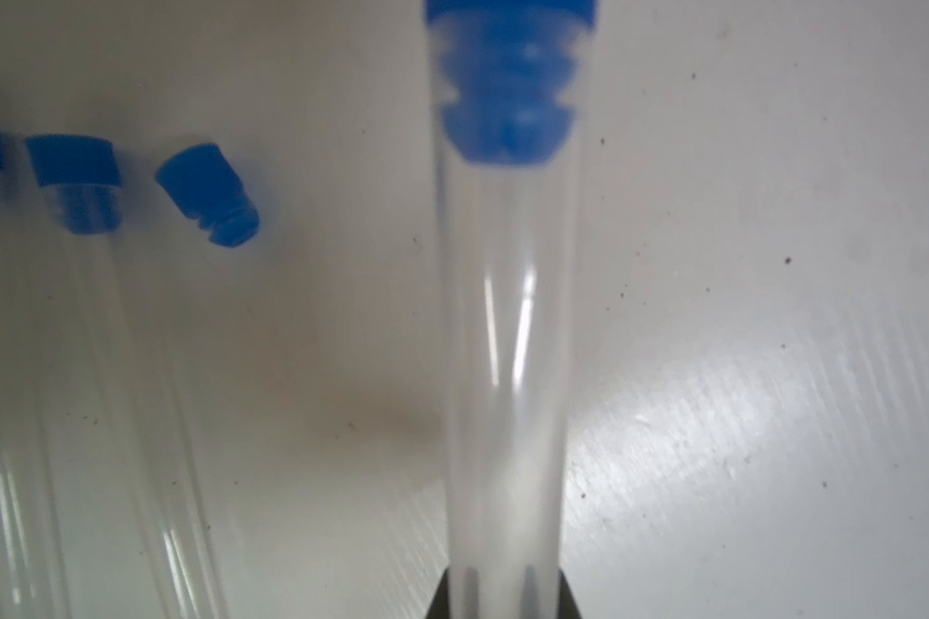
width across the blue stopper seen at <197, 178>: 0.6 inches
